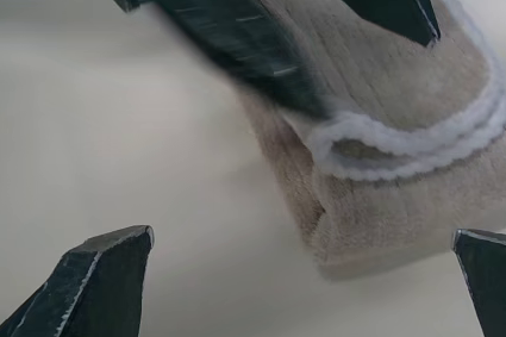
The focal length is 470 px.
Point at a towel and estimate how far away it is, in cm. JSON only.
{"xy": [425, 148], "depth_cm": 19.7}
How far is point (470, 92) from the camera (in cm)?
21.6
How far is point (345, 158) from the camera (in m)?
0.184
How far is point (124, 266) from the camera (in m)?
0.085
